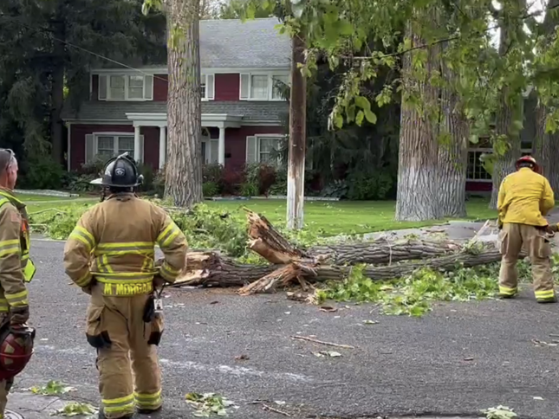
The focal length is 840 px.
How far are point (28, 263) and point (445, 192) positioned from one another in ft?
61.5

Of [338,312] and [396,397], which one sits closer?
[396,397]

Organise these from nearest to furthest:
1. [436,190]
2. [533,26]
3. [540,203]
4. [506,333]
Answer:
[533,26] → [506,333] → [540,203] → [436,190]

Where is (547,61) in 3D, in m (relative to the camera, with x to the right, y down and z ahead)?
(1.69, -0.93, 5.34)

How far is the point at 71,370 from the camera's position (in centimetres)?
696

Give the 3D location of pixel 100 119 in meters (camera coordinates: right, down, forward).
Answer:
(-8.91, -4.48, 41.99)

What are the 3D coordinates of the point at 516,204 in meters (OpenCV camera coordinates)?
(2.89, -0.06, 10.36)

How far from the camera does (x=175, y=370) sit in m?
7.01

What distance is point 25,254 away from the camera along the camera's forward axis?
17.3ft

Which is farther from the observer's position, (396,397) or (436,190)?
(436,190)

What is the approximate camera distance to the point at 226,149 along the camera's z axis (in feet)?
131

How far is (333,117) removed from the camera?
195 inches

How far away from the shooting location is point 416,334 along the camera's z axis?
27.7 feet

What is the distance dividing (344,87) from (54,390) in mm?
3115

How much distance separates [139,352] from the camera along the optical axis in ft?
18.3

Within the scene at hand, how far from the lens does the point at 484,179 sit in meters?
40.0

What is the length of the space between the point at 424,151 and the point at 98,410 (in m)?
17.2

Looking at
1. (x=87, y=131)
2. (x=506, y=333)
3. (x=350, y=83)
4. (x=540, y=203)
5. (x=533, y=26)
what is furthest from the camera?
(x=87, y=131)

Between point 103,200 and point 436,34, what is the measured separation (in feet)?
8.03

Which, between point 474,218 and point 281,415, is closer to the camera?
point 281,415

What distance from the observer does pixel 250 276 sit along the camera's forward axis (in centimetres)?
1089

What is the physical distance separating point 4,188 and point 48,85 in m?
37.1

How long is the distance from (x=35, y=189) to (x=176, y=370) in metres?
33.6
